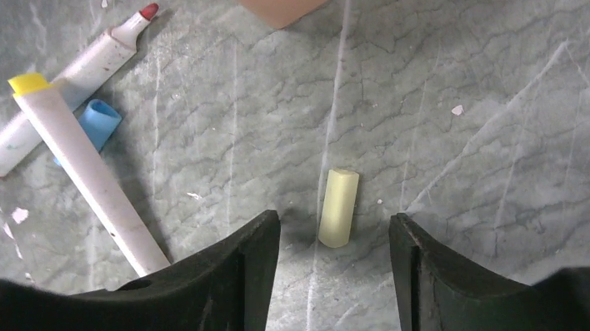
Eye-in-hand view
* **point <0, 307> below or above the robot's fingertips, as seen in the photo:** below
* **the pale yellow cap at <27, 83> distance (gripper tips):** 12.3 centimetres
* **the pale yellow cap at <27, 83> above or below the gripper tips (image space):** above
